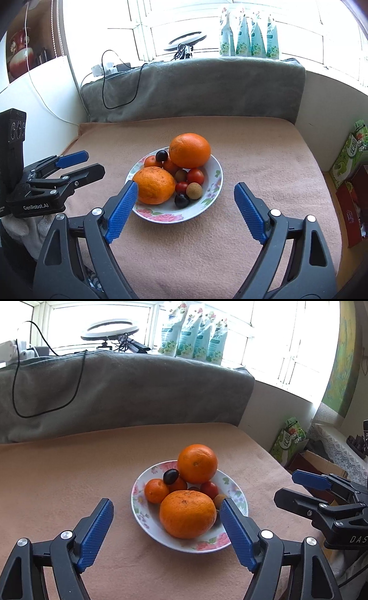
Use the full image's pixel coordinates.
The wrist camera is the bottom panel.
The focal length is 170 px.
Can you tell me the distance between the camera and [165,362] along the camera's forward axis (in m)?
0.346

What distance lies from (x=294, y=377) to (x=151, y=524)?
7.273 ft

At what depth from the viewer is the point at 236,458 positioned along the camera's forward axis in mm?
414

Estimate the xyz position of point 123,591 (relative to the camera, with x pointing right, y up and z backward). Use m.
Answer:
(-0.064, -0.162, -0.133)

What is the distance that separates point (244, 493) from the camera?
0.311m

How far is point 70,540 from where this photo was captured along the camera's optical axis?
60mm

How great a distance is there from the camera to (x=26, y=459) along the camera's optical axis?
9.54 inches

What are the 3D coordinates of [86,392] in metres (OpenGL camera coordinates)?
(-0.197, 0.123, -0.290)

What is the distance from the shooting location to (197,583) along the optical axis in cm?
16.3

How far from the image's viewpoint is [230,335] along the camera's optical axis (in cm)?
114.7

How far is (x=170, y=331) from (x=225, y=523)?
22.51 inches

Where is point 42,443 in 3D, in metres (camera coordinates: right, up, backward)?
(-0.326, 0.019, -0.292)

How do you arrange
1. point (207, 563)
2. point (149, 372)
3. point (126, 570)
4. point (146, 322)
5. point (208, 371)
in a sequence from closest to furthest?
point (126, 570), point (207, 563), point (149, 372), point (208, 371), point (146, 322)

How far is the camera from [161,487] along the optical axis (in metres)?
0.231

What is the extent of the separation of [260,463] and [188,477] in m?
0.262

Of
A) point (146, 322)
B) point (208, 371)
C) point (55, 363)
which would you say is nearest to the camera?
point (55, 363)

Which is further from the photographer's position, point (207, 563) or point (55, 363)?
point (55, 363)

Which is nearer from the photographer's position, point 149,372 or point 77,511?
point 77,511

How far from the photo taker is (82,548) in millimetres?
59

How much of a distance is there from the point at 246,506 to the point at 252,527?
18.0cm

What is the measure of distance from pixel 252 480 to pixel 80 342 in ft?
3.832

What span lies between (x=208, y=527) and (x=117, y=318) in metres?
0.854

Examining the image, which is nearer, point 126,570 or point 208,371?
point 126,570
